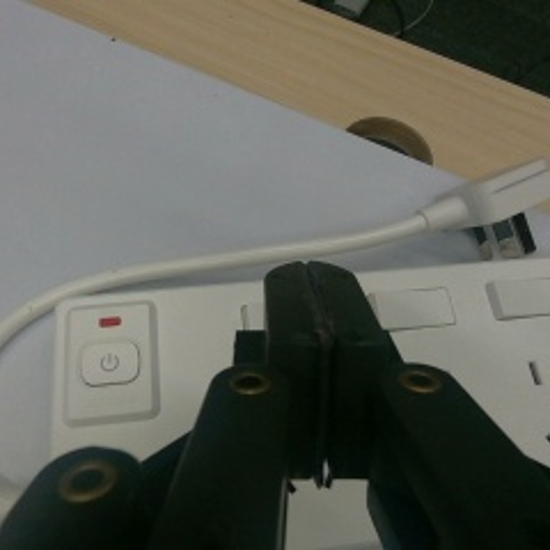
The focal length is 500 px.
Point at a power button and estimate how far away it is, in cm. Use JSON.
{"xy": [111, 358], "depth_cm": 15.7}
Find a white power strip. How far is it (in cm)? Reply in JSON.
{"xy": [541, 328], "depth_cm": 17.3}
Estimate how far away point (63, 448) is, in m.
0.149
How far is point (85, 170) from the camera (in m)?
0.217
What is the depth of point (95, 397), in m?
0.154
